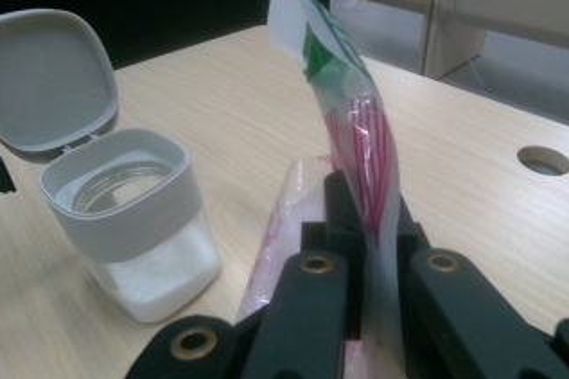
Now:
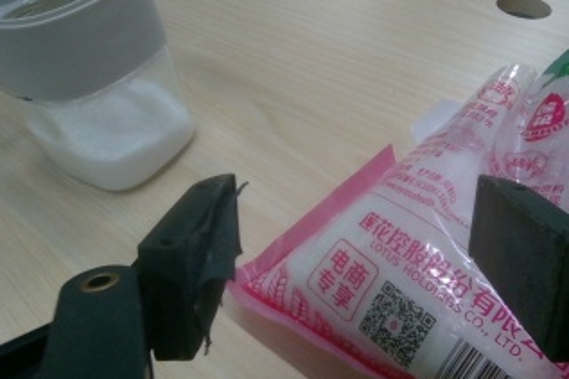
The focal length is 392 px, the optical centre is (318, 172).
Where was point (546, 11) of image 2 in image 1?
[566, 166]
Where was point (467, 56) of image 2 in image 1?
[479, 212]
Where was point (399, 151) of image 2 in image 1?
hidden
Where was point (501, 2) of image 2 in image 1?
[522, 153]
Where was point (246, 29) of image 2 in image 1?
[283, 164]
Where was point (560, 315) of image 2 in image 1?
on the gripper
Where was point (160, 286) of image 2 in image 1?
on the gripper
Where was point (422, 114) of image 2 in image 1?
hidden
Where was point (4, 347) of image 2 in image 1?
on the gripper
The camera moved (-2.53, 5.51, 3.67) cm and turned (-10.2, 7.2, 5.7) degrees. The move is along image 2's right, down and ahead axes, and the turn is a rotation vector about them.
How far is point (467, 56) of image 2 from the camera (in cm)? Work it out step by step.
Same point in image 1: (479, 212)
Lens distortion: small
Without the rotation = (479, 212) rotated by (10.2, -7.2, -5.7) degrees = (424, 129)
Shift in y = 129 - 56 = 73 px
Pixels from centre = 129 - 172 = -43 px
Depth = (focal length × move down - pixels from centre × move ahead) / shift = (392 × 5.51 - (-43) × 3.67) / 73 = (2159.92 - (-157.81)) / 73 = 2317.73 / 73 = 31.7 cm
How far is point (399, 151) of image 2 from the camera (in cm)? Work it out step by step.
Same point in image 1: hidden, so can't triangulate
Estimated depth ≈ 24.3 cm
